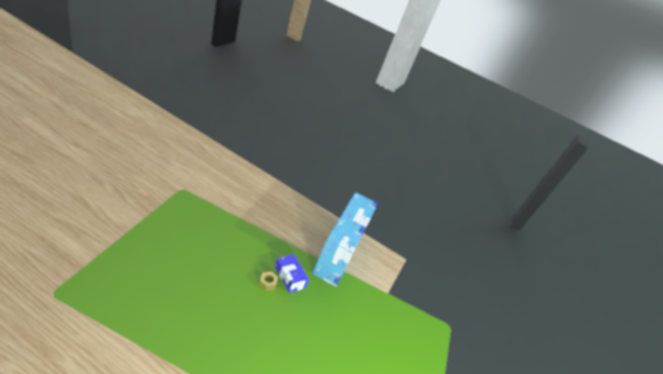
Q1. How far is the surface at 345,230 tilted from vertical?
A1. around 90°

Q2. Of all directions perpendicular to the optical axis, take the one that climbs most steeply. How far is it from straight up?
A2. around 37°

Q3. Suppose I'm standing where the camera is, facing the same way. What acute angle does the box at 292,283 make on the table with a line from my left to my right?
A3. around 58°

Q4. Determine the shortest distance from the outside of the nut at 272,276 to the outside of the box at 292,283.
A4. around 1.3 cm

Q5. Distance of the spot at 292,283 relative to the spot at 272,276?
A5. around 4.6 cm

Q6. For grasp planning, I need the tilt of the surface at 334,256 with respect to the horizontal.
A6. around 90°

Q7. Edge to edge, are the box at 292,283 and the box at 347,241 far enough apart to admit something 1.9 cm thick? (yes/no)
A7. yes

